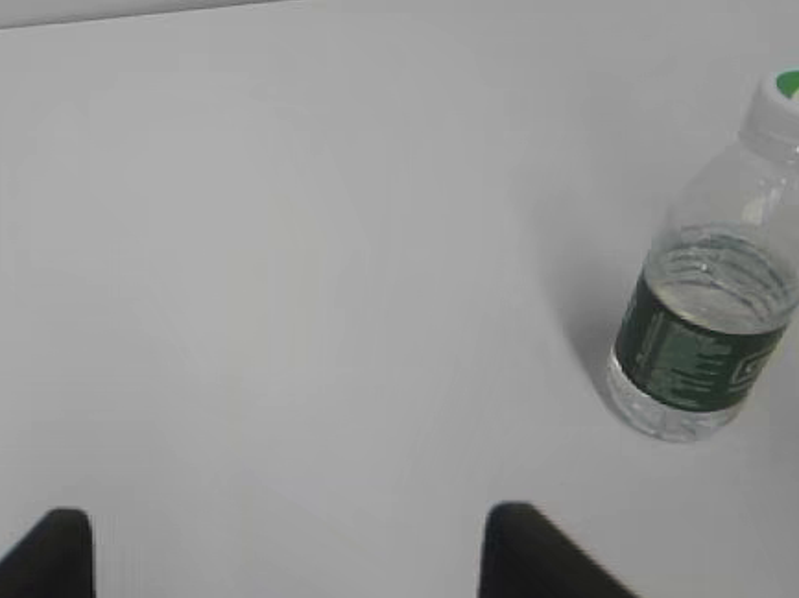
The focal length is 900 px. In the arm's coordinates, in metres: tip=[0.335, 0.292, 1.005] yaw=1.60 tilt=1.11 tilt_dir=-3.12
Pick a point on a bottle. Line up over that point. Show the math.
Bottle: pixel (711, 310)
Going straight down, the gripper lands: below the picture
Offset right in the picture ≈ 0.170 m
Offset up in the picture ≈ 0.186 m
Picture right, in the arm's axes = (cos(yaw), sin(yaw)) = (cos(1.60), sin(1.60)) = (-0.029, 1.000)
Picture up, in the arm's axes = (-sin(yaw), cos(yaw)) = (-1.000, -0.029)
Move = offset right · picture right + offset up · picture up = 0.170 · (-0.029, 1.000) + 0.186 · (-1.000, -0.029) = (-0.191, 0.165) m
Target = tip + move = (0.335, 0.292) + (-0.191, 0.165) = (0.144, 0.457) m
Length of the move = √((-0.191)² + 0.165²) = 0.252 m
Lined up before the move (within 0.02 m)? 0.252 ≥ 0.02, so no
